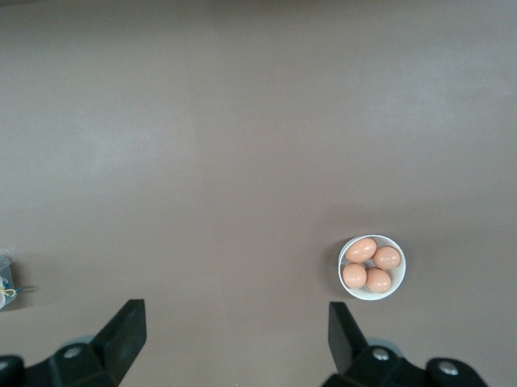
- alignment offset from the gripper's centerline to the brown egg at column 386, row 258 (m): 0.232 to the right; 0.093 down
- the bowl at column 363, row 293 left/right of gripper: right
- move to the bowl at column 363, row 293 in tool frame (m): 0.195 to the right; 0.157 down; 0.363 forward
